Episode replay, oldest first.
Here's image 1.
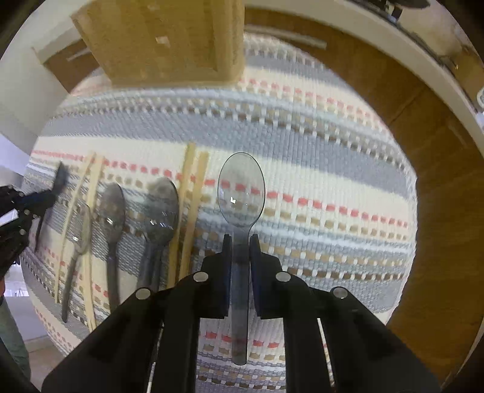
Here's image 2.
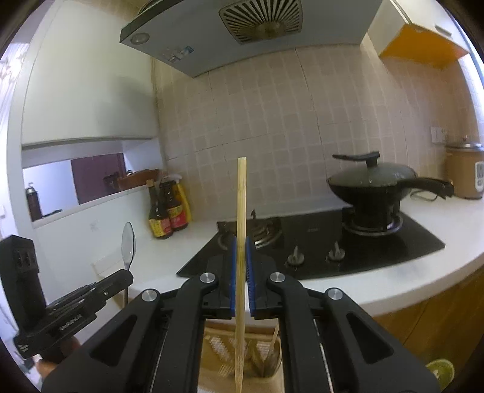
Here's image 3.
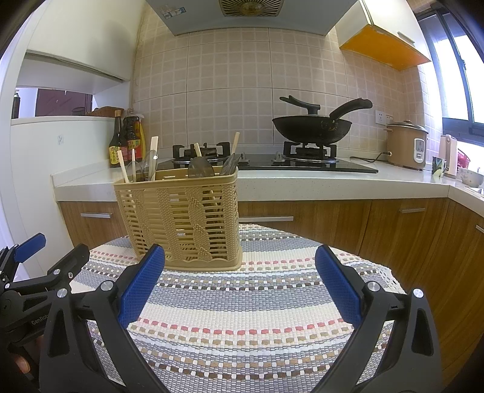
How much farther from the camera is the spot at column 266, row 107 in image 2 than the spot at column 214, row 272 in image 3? 0.499m
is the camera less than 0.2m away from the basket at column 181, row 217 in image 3 no
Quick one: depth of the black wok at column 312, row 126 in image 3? approximately 0.533m
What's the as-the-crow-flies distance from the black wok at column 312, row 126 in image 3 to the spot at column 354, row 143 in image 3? approximately 0.572m
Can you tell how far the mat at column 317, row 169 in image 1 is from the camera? approximately 0.154m
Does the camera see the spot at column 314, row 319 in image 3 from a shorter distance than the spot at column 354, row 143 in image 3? yes
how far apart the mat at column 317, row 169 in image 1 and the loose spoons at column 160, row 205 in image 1 approximately 0.136m
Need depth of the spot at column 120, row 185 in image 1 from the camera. approximately 0.150m
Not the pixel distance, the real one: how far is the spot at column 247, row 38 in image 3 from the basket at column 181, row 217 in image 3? approximately 1.033m
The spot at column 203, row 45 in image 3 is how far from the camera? approximately 0.761m
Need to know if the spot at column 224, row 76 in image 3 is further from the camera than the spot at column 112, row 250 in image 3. yes
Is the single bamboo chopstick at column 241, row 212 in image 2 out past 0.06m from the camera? yes
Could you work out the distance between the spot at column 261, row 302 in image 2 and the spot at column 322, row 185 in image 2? approximately 0.794m
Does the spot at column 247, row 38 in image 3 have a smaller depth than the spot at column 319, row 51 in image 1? no
